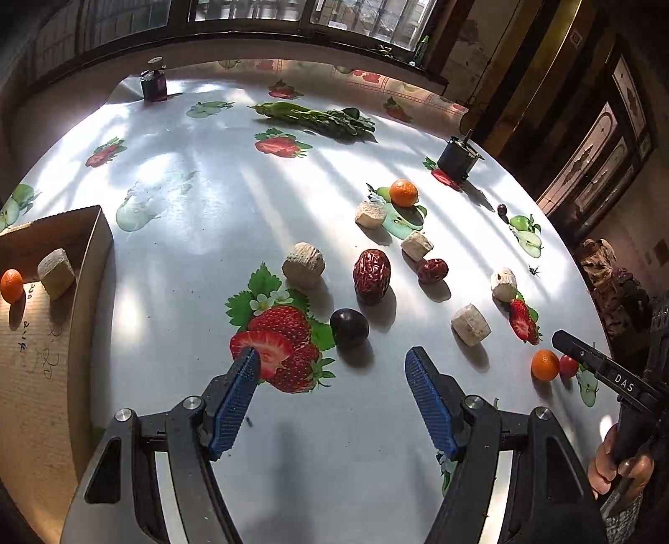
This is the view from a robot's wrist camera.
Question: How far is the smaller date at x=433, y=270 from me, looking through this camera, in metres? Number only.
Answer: 0.211

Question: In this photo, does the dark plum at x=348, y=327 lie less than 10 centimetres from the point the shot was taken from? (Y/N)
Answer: N

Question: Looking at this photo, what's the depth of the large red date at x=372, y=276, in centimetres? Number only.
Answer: 18.1

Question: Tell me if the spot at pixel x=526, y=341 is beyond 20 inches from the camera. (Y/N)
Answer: N

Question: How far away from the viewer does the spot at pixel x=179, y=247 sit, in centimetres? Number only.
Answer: 17.7

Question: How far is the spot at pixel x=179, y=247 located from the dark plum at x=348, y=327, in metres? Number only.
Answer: 0.145

